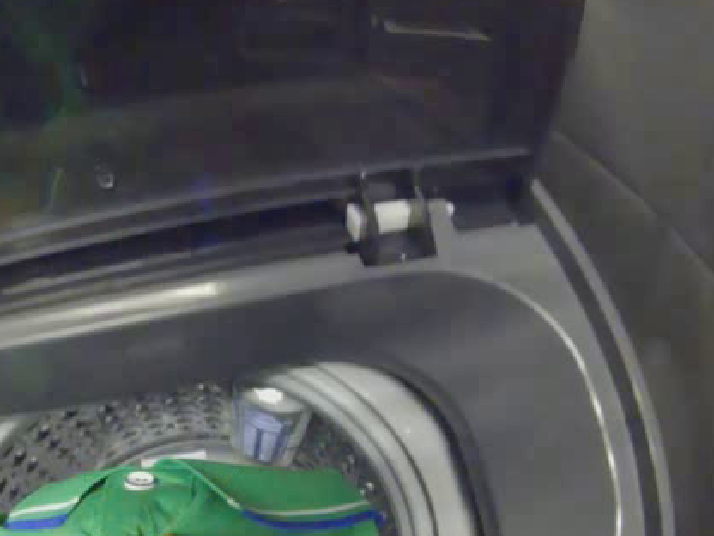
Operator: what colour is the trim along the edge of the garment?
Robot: the trim is blue and white.
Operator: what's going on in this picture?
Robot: it's a view into an open top-loading washing machine, with a green garment and a small container with a blue and white pattern in its perforated drum.
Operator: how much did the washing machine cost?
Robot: can't tell from the photo
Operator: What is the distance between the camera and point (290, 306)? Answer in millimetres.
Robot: 189 mm
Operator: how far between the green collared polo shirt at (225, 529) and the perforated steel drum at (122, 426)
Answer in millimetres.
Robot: 104 mm
